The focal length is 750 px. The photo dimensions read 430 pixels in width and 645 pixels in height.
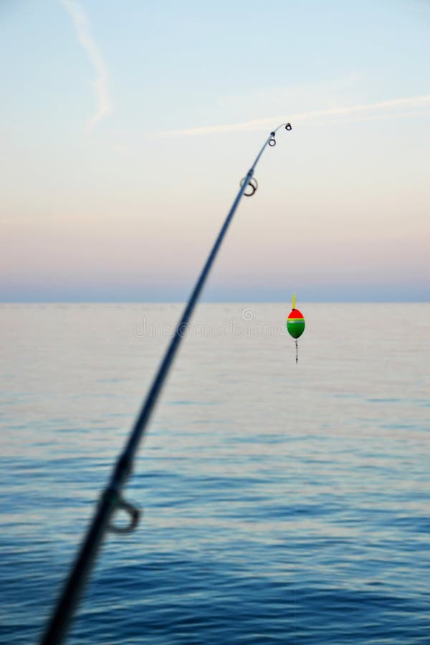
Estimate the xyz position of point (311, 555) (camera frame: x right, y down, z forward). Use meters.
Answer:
(1.74, 4.21, 13.66)

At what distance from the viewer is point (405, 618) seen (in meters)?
11.1

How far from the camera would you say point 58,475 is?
65.8 feet

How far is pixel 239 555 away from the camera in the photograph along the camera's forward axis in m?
13.6

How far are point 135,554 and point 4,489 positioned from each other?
6.00 meters

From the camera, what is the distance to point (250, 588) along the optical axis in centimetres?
1214

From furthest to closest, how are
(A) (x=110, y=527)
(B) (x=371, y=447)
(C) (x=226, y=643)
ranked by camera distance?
(B) (x=371, y=447) → (C) (x=226, y=643) → (A) (x=110, y=527)

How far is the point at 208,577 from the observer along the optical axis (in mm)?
12555

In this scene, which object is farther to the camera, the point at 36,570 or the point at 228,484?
the point at 228,484

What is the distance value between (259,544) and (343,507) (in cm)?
323

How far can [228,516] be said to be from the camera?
1611 centimetres

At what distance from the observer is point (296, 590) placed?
39.7ft

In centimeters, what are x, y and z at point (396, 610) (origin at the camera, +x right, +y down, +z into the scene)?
(274, 434, 1139)

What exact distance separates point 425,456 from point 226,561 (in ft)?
35.8

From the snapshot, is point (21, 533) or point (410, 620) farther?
point (21, 533)

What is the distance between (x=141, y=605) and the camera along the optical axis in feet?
37.8

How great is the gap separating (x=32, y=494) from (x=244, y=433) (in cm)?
1034

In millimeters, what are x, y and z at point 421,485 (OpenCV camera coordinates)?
(5130, 4045, 18719)

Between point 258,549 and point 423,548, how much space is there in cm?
306

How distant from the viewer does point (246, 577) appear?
12547 millimetres

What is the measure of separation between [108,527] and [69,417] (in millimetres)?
28483

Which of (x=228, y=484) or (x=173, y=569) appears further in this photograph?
(x=228, y=484)

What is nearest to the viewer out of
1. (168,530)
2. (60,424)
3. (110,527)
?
(110,527)
